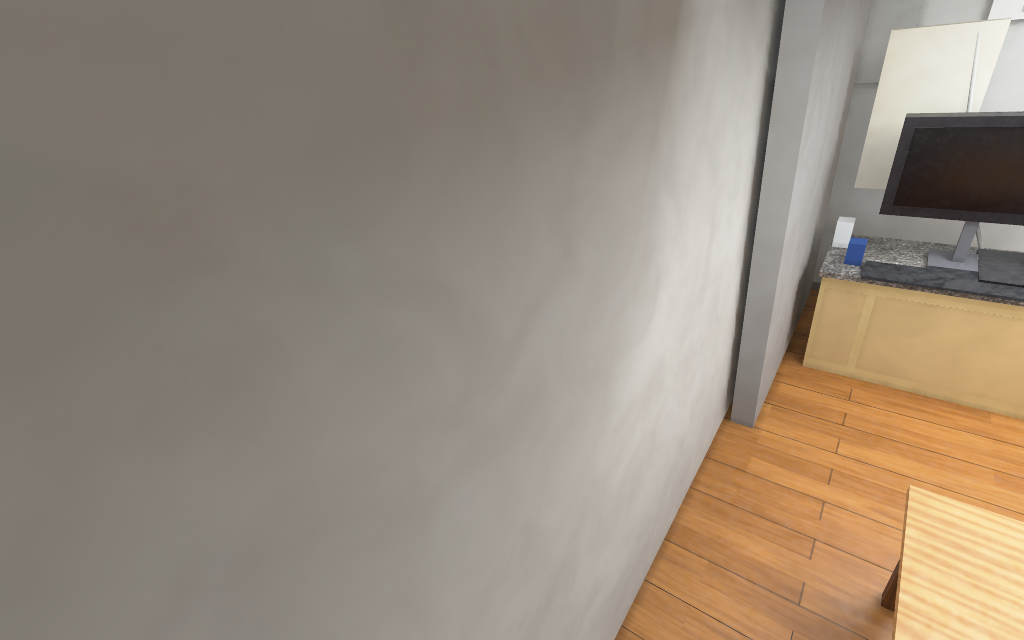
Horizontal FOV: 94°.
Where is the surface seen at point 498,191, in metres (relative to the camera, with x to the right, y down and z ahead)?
(-0.026, -0.248, 0.925)

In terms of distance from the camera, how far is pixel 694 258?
6.708 feet

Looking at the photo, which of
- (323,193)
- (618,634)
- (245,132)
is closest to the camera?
(245,132)

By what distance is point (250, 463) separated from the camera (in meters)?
0.64

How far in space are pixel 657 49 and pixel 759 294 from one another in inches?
76.95

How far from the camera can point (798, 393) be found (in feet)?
11.79

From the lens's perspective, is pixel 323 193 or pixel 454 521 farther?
pixel 454 521

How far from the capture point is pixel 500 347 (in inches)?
41.24

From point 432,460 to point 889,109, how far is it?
3856 mm

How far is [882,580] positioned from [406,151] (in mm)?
3118

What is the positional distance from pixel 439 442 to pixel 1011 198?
3717mm

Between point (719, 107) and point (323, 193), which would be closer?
point (323, 193)

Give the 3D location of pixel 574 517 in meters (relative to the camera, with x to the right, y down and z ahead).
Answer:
(0.211, 0.665, 1.615)

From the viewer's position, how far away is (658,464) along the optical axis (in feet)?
7.65

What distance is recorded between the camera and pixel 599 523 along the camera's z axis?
183.3 centimetres

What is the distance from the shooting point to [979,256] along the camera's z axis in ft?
10.30

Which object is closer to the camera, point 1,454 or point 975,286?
point 1,454

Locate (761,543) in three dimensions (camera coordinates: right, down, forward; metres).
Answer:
(1.407, 1.260, 2.703)

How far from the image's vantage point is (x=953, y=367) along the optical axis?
3.20 meters

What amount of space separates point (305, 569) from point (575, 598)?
4.461 feet

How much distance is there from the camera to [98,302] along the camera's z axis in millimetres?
477

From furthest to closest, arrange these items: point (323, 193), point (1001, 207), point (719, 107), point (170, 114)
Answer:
point (1001, 207)
point (719, 107)
point (323, 193)
point (170, 114)

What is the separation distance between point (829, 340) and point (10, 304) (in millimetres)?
4249
